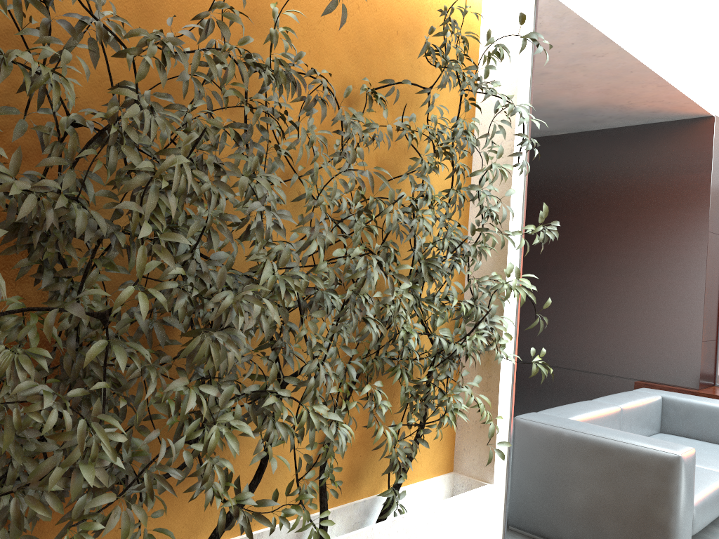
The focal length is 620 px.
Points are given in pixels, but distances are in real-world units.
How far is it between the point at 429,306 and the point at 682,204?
381cm

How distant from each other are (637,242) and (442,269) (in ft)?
12.8

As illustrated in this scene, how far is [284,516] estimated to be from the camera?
2.19 meters

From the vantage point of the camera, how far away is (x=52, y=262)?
1678 mm

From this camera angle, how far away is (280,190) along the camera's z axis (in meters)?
2.13

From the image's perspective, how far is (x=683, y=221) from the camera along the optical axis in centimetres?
556

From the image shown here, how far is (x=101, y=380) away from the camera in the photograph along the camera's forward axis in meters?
1.75

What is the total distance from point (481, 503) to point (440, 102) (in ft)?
6.59

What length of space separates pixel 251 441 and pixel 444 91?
193cm

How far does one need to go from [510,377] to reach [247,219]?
1.78m

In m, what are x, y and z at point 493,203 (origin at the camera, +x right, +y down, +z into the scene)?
(0.70, -0.34, 3.23)

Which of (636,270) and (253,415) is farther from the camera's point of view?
(636,270)

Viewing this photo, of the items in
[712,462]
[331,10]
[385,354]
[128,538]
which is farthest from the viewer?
[712,462]

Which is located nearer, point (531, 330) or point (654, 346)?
point (654, 346)

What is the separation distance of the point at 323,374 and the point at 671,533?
2049mm

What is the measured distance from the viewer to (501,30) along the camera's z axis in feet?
10.7

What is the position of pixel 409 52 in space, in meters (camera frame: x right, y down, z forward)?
(0.24, -1.03, 2.95)

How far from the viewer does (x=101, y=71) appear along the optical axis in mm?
1931

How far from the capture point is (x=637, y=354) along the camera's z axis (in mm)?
5784

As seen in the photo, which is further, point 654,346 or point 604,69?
point 654,346

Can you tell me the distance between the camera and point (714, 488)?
3388 mm

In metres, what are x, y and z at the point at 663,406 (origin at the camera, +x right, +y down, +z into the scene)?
(2.28, 1.03, 4.68)

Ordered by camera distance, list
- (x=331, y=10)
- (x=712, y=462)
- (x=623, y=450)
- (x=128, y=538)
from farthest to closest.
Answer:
1. (x=712, y=462)
2. (x=623, y=450)
3. (x=331, y=10)
4. (x=128, y=538)
